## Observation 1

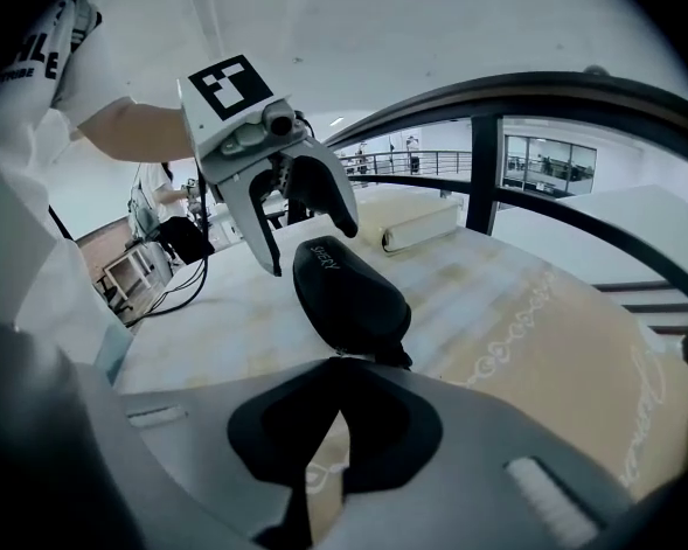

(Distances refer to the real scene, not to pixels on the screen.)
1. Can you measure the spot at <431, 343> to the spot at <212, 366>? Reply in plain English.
The vector from the spot at <431, 343> to the spot at <212, 366> has a length of 19.8 cm.
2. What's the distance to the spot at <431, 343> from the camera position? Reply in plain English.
Judging by eye, the spot at <431, 343> is 12.3 cm from the camera.
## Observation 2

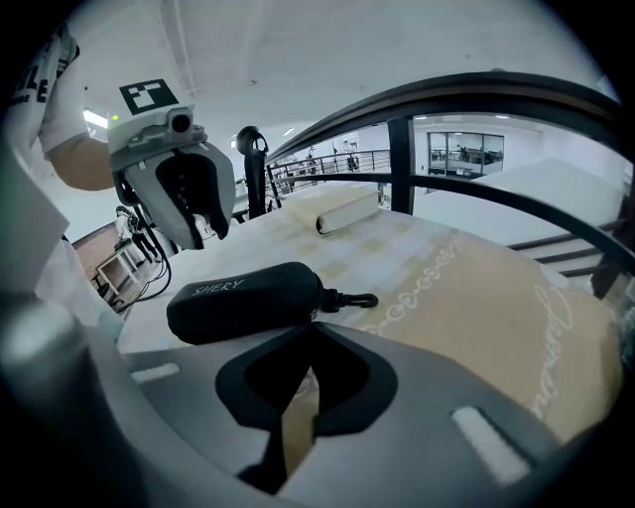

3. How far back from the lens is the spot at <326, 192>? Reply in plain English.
Judging by eye, the spot at <326, 192> is 35.4 cm from the camera.
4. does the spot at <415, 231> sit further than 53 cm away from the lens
no
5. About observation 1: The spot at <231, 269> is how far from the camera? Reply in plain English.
Looking through the camera, the spot at <231, 269> is about 30.5 cm away.
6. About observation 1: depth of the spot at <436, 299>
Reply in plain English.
The range from the camera to the spot at <436, 299> is 15.9 cm.
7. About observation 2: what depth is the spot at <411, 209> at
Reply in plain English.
The estimated depth of the spot at <411, 209> from the camera is 38.6 cm.
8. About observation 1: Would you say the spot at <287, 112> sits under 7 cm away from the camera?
no
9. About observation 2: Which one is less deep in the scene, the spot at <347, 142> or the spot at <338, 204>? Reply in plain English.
In the depth comparison of the spot at <347, 142> and the spot at <338, 204>, the closer one is the spot at <338, 204>.
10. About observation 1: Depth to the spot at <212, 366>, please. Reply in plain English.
The camera sees the spot at <212, 366> at a depth of 13.5 cm.
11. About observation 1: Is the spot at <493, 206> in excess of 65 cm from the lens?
no
